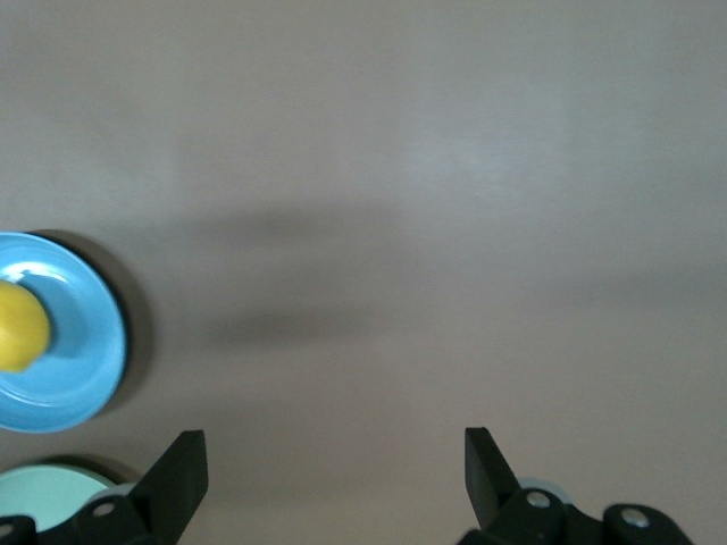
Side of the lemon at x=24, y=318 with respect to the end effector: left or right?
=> Left.
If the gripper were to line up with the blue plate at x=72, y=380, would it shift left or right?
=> Left.
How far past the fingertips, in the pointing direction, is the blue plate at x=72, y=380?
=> 26.8 cm.
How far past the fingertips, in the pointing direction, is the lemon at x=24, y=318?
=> 23.6 cm.
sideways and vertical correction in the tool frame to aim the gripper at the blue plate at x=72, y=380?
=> 28.1 cm to the left, 7.8 cm down.
